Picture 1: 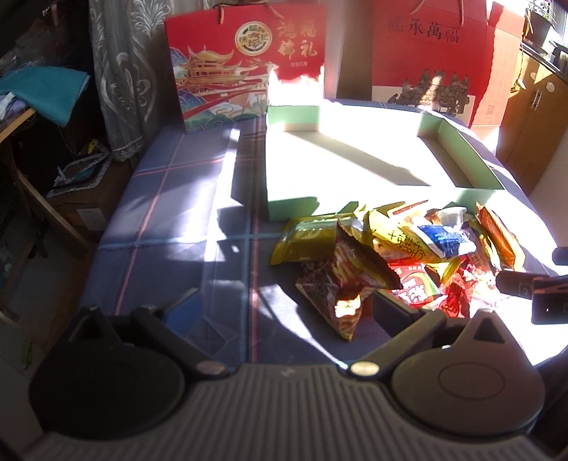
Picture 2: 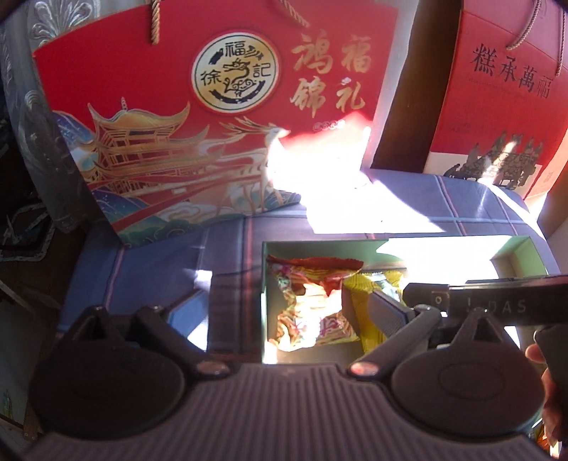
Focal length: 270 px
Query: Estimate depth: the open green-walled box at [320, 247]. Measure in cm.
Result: The camera sees the open green-walled box at [320, 247] at a depth of 23.3 centimetres.
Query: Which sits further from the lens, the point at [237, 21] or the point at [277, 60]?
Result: Comparing the point at [277, 60] with the point at [237, 21], the object at greater depth is the point at [277, 60].
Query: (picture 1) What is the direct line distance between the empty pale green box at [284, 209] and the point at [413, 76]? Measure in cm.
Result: The distance separating the empty pale green box at [284, 209] and the point at [413, 76] is roughly 54.7 centimetres.
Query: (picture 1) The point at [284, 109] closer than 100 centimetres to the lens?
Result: yes
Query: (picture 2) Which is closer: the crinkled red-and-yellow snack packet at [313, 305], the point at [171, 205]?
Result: Between the crinkled red-and-yellow snack packet at [313, 305] and the point at [171, 205], the one that comes first in depth is the crinkled red-and-yellow snack packet at [313, 305].
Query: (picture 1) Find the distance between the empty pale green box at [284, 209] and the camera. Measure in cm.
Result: From the look of it, the empty pale green box at [284, 209] is 32.1 centimetres from the camera.
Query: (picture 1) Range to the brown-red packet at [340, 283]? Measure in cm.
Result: The brown-red packet at [340, 283] sits 21.2 centimetres from the camera.
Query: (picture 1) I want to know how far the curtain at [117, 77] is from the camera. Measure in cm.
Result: Relative to the camera, the curtain at [117, 77] sits at a depth of 49.2 centimetres.
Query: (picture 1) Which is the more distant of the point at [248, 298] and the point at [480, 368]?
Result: Comparing how far the point at [248, 298] and the point at [480, 368] are from the camera, the farther is the point at [248, 298].
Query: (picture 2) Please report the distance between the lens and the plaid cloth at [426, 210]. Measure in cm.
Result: The z-distance from the camera to the plaid cloth at [426, 210] is 35.1 centimetres.
